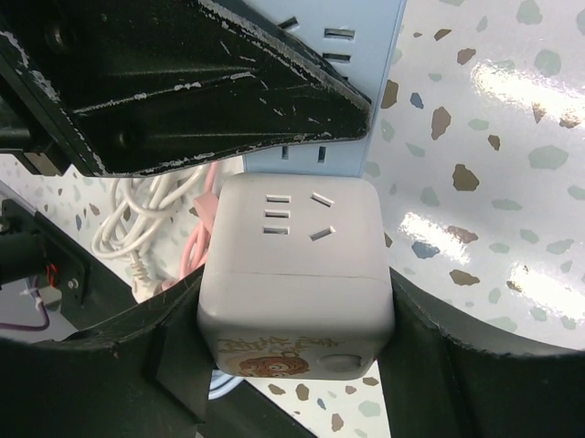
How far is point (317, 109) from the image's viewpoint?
102mm

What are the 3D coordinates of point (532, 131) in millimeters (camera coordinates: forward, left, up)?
(213, -139, 56)

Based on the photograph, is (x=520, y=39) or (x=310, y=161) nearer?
(x=310, y=161)

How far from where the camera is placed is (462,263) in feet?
0.814

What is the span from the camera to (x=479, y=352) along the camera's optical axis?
5.5cm

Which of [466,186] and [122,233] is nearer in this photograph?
[466,186]

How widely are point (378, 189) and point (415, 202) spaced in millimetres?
28

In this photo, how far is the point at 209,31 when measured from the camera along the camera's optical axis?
86 millimetres

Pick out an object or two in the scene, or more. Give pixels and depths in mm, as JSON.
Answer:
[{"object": "white cube plug", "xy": [297, 265], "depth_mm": 104}, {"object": "light blue socket strip", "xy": [367, 41], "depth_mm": 90}]

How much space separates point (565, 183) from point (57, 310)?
24.56 inches

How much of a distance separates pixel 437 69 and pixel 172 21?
0.195 m

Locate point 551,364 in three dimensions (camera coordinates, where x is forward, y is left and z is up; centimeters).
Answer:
(4.4, -3.1, -1.7)

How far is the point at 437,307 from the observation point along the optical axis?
93mm

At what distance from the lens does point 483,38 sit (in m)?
0.215

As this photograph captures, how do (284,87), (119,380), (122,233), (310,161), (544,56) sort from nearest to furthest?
(119,380) → (284,87) → (310,161) → (544,56) → (122,233)

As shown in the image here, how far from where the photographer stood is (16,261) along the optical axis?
456mm

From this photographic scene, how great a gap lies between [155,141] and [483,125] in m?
0.202

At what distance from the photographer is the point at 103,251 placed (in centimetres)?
38.0
